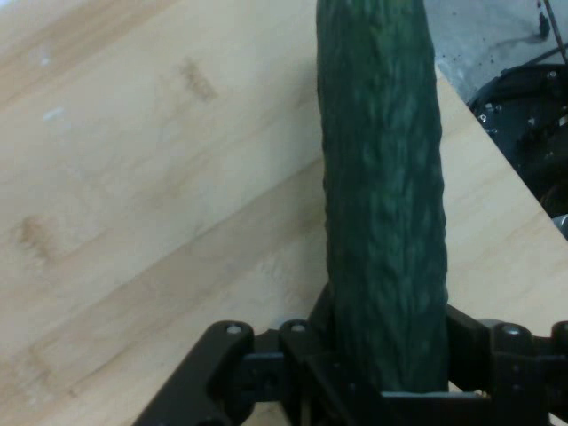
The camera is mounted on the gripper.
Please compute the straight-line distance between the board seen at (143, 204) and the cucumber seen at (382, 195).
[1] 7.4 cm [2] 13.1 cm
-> 2
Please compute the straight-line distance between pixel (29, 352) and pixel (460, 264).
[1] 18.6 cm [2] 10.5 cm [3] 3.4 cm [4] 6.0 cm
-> 1
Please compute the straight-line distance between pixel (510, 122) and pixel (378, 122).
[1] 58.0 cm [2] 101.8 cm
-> 1
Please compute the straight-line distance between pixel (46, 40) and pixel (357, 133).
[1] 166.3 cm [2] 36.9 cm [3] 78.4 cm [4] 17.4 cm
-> 4
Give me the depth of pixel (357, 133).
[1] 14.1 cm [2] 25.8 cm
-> 1
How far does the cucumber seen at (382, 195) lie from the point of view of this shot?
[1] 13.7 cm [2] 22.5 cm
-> 1
